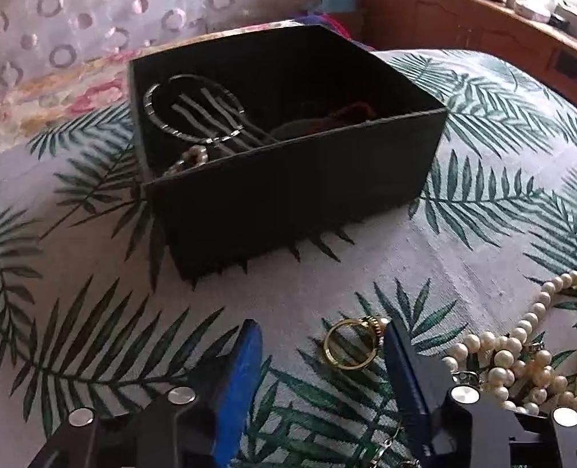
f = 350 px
1. Which is closer to where the photo was taken from, the surface at x=414, y=148 or the surface at x=452, y=181?
The surface at x=414, y=148
2. Which is closer to where the photo was taken from, the surface at x=390, y=300 or the surface at x=255, y=24?
The surface at x=390, y=300
3. Which is closer to where the photo was taken from, the surface at x=339, y=344 or the surface at x=76, y=81?
The surface at x=339, y=344
